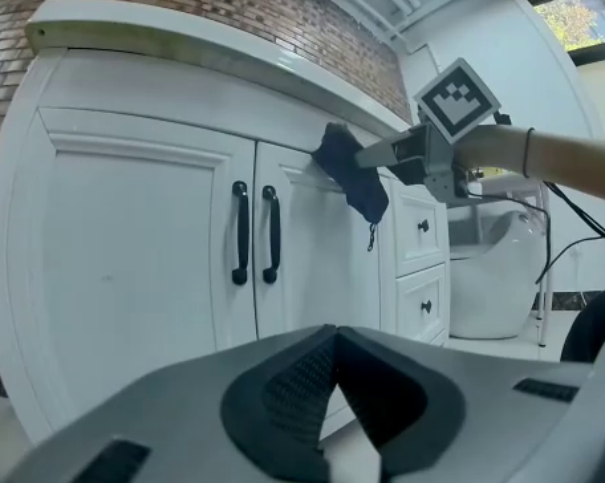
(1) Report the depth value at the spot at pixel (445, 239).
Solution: 59.2 centimeters
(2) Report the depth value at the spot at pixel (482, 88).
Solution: 10.4 centimeters
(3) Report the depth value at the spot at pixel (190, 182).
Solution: 22.3 centimeters
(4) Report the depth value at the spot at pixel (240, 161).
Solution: 25.2 centimeters
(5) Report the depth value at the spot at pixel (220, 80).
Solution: 22.7 centimeters
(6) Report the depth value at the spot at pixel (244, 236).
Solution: 24.1 centimeters
